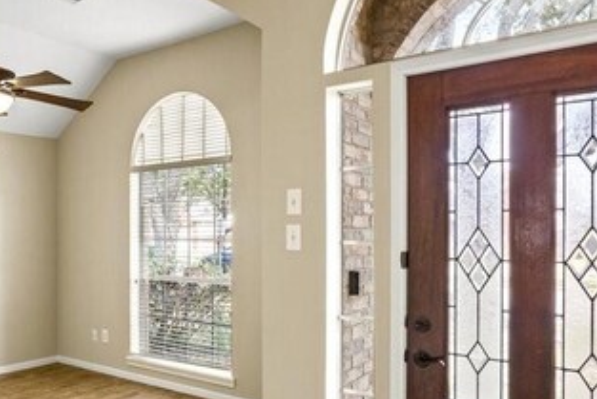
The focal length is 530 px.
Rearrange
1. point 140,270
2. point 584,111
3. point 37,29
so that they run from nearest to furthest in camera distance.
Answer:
point 584,111 < point 37,29 < point 140,270

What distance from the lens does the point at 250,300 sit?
434cm

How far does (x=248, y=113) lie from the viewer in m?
4.41

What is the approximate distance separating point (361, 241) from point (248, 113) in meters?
1.92

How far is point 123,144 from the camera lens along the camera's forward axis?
5170mm

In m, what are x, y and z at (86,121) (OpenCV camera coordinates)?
(-2.28, -0.83, 5.48)

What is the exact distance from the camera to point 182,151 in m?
4.87

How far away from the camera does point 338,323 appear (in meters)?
2.65

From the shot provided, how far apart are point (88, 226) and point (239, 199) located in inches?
79.4

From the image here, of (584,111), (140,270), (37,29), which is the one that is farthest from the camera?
(140,270)

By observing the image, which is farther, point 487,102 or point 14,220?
point 14,220

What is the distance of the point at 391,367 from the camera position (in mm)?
2441

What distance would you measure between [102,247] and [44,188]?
3.47 feet

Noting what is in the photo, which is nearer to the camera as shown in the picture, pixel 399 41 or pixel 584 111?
pixel 584 111

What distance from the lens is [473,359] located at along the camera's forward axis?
7.62 ft

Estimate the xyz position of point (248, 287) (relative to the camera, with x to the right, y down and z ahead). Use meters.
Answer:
(-0.43, 0.73, 4.35)

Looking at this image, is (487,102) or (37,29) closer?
(487,102)

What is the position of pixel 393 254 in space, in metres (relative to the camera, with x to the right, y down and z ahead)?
(0.40, 0.25, 2.46)

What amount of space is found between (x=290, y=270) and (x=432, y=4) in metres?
1.41

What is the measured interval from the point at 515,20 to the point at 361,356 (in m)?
1.71

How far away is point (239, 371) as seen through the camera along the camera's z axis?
436 centimetres

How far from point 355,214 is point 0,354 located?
4297 millimetres

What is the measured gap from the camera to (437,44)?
102 inches
